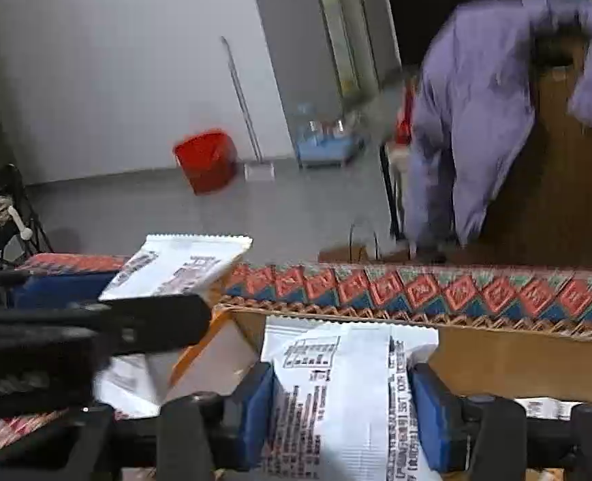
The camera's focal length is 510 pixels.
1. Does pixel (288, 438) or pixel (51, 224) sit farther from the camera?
Pixel (51, 224)
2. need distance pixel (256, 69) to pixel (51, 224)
1.76 m
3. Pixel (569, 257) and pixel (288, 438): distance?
1.03 m
